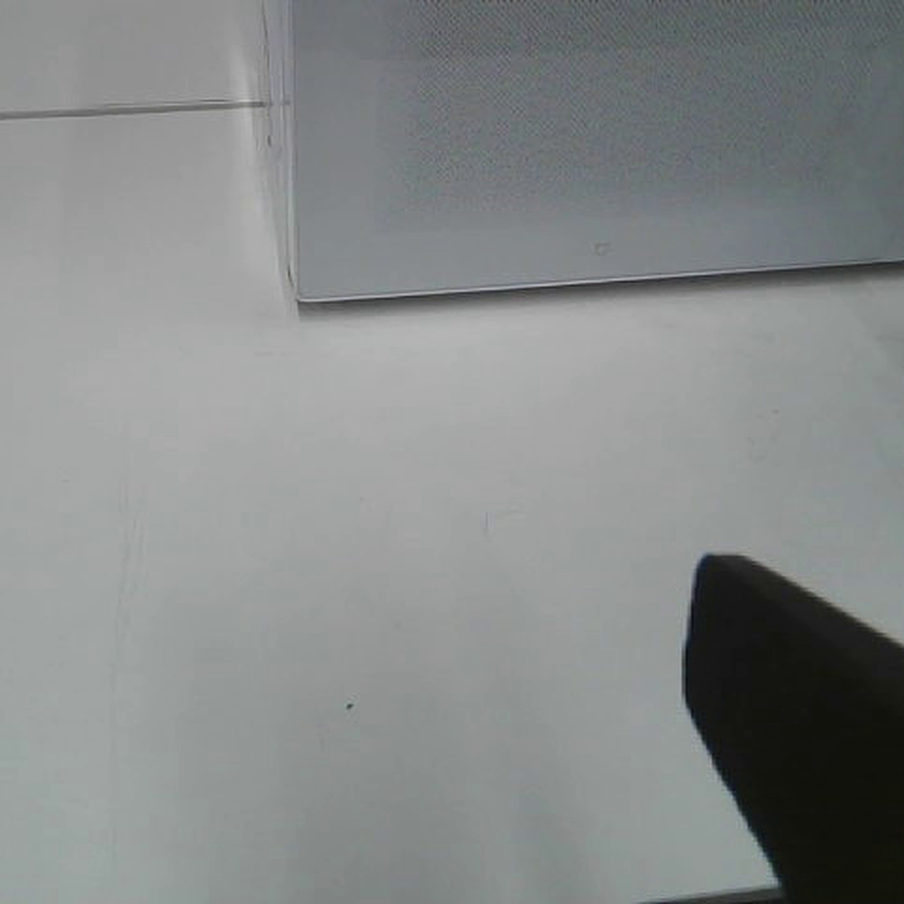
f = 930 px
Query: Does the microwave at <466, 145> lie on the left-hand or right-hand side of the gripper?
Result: Easy: right.
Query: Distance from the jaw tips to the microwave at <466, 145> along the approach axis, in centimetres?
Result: Around 36.2cm to go.
